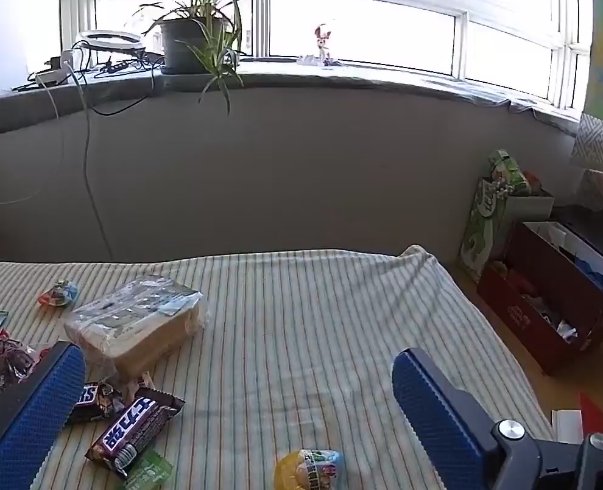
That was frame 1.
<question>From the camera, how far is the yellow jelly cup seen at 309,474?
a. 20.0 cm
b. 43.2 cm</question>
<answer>a</answer>
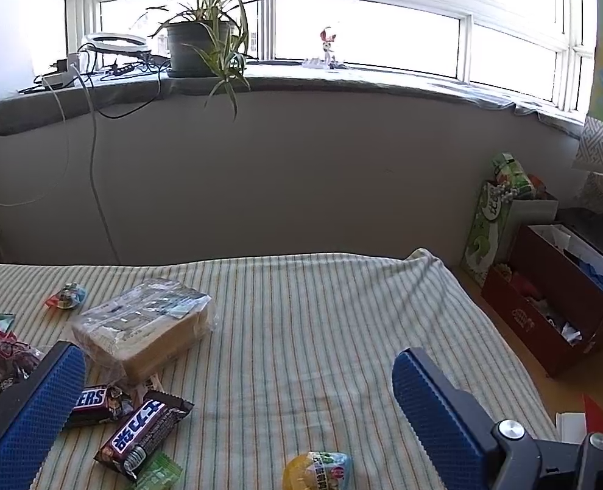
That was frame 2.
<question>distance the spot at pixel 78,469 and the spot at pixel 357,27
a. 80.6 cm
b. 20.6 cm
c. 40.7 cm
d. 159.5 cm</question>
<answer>d</answer>
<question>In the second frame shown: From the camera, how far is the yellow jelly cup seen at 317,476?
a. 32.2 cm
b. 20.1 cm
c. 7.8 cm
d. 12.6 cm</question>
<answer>b</answer>
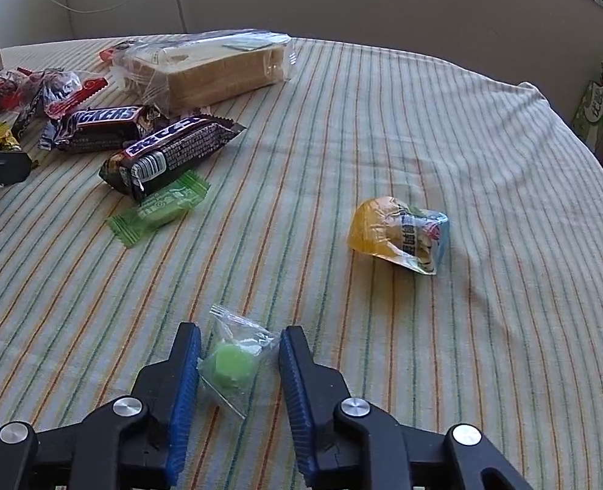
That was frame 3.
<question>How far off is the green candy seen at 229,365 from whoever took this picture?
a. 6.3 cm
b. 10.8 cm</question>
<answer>b</answer>
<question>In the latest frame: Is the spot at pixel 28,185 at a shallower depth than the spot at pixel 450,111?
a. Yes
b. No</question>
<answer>a</answer>
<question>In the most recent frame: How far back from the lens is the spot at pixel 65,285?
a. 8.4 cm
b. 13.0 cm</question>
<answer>b</answer>
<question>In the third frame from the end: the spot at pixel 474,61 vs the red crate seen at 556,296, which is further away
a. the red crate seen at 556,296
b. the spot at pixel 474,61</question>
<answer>b</answer>
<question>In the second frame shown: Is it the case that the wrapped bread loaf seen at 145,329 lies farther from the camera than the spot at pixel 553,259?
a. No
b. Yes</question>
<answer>a</answer>
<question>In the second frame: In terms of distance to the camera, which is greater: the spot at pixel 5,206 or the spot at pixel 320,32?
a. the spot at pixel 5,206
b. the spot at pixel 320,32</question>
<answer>b</answer>
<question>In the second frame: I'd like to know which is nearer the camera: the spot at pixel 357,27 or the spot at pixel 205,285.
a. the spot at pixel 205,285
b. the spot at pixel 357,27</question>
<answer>a</answer>
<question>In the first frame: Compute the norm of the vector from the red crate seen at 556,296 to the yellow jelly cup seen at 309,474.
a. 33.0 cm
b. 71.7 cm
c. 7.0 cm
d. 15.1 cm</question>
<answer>b</answer>
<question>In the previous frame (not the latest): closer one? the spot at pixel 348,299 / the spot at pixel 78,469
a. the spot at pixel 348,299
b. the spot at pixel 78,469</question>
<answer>b</answer>
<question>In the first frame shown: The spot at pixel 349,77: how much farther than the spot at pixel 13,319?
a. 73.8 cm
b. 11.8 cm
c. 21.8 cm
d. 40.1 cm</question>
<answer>d</answer>
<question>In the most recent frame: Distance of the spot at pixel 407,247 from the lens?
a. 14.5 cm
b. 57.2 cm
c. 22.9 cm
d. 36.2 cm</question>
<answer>a</answer>
